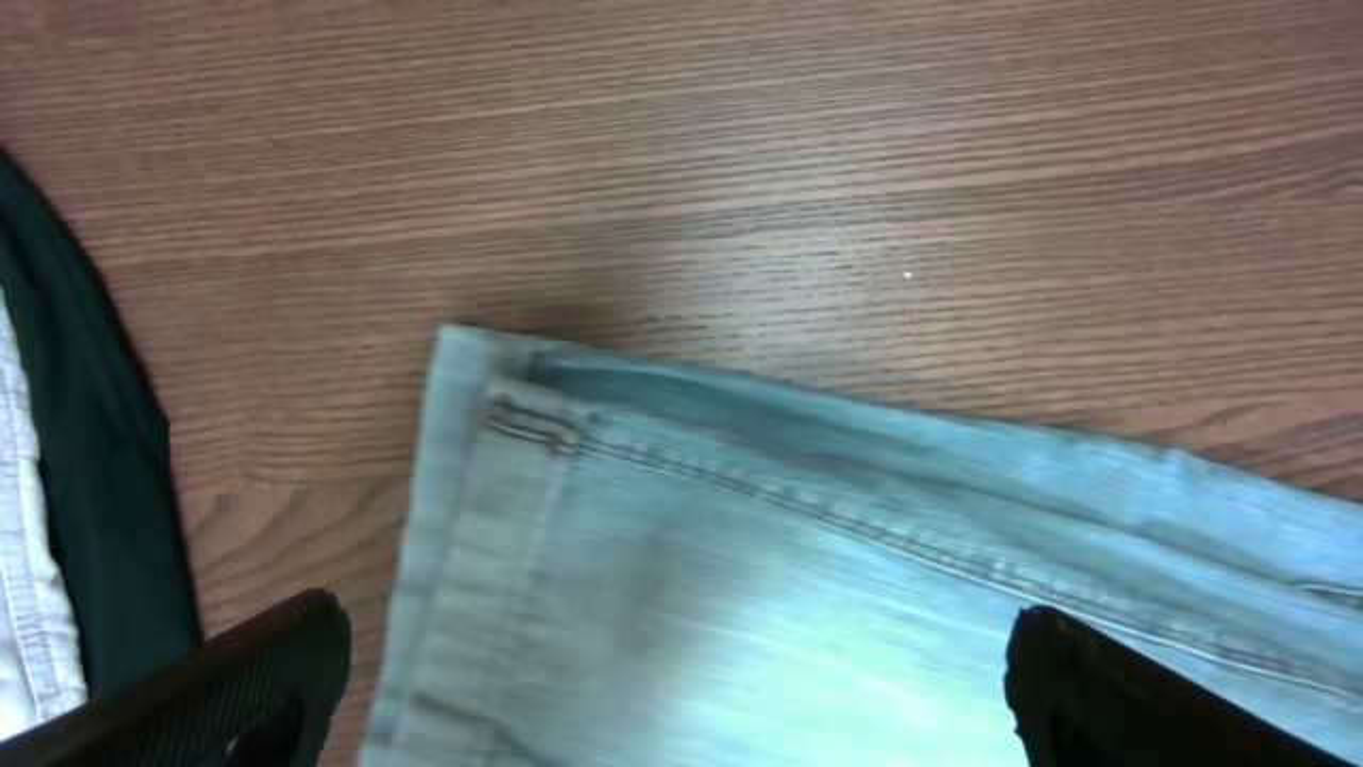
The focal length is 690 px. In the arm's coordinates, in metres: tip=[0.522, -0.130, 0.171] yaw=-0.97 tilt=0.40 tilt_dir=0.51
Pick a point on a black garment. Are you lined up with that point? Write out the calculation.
Black garment: pixel (96, 414)
Going straight down, the gripper lands at: (665, 446)
Offset right in the picture ≈ -0.214 m
Offset up in the picture ≈ 0.012 m
Picture right, in the arm's axes = (cos(yaw), sin(yaw)) = (cos(-0.97), sin(-0.97)) = (0.565, -0.825)
Picture up, in the arm's axes = (-sin(yaw), cos(yaw)) = (0.825, 0.565)
Move = offset right * picture right + offset up * picture up = -0.214 * (0.565, -0.825) + 0.012 * (0.825, 0.565) = (-0.111, 0.183) m
New position = tip + move = (0.522, -0.130) + (-0.111, 0.183) = (0.411, 0.053) m
Distance to move = sqrt((-0.111)^2 + 0.183^2) = 0.214 m
Lined up (within 0.02 m)? 0.214 >= 0.02, so no
